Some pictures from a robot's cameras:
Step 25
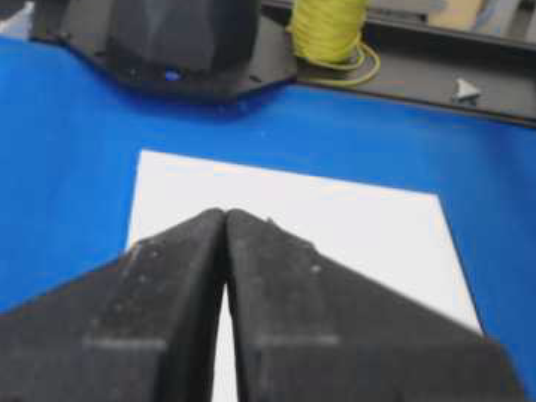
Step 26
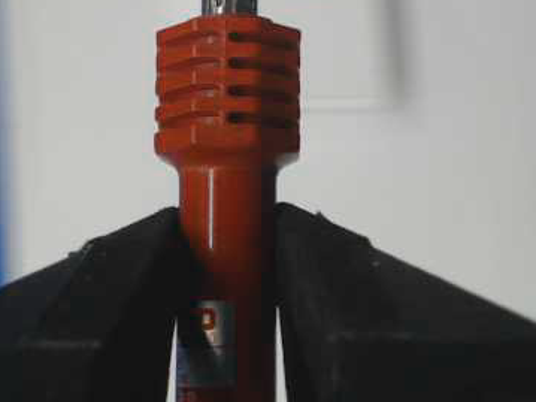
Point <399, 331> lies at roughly 9 centimetres from the camera.
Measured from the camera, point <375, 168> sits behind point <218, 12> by 20 centimetres.
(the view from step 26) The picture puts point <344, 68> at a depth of 35 centimetres.
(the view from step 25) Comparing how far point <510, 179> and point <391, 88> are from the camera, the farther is point <391, 88>.
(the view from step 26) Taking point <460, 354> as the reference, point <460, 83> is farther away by 28 centimetres.
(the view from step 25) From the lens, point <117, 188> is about 56 centimetres away.
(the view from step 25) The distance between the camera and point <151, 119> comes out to 64 centimetres.
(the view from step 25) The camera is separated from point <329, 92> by 72 centimetres.
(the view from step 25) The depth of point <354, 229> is 57 centimetres.
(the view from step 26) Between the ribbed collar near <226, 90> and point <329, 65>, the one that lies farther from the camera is point <329, 65>.
